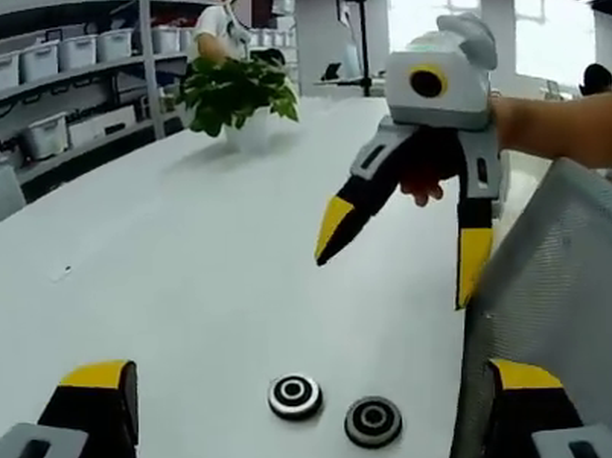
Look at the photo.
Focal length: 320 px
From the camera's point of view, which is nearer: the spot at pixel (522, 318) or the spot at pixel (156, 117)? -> the spot at pixel (522, 318)
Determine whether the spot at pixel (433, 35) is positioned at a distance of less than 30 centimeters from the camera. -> yes
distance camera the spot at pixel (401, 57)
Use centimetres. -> roughly 18.5 centimeters
